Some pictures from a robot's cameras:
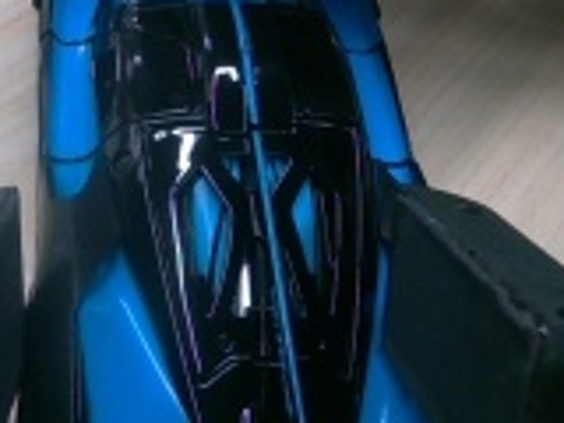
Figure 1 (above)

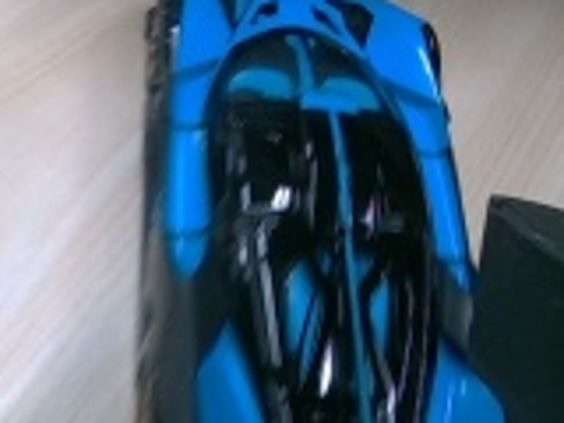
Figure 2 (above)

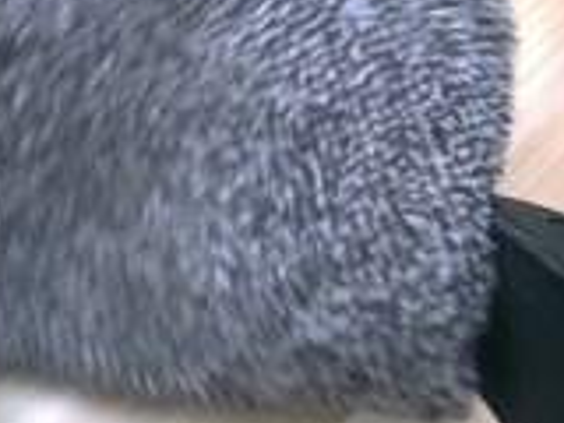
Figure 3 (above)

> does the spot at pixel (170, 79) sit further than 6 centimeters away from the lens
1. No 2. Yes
2
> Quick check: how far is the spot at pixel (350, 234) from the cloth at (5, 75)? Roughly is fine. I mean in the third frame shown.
5 centimeters
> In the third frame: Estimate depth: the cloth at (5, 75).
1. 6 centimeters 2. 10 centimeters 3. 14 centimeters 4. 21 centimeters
2
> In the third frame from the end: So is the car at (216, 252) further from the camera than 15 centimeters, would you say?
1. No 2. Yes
1
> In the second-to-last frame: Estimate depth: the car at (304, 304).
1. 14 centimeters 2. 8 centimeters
1
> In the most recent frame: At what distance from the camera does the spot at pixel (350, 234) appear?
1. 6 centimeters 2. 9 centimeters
2
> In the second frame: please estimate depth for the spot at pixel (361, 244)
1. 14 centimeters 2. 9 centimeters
1
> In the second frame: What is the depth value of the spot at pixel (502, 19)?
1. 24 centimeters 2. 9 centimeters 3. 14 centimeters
1
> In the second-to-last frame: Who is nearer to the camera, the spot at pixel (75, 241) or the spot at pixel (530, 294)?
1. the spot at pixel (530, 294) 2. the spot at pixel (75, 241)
1
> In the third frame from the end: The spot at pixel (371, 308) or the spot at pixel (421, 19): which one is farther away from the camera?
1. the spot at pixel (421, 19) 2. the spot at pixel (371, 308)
1
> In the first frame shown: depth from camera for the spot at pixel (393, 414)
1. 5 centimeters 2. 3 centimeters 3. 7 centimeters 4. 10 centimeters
4
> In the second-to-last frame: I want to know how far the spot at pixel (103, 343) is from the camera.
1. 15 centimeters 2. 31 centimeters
1
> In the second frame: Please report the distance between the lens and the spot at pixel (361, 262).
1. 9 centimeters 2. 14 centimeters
2
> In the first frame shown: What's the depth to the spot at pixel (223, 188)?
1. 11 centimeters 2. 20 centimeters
1
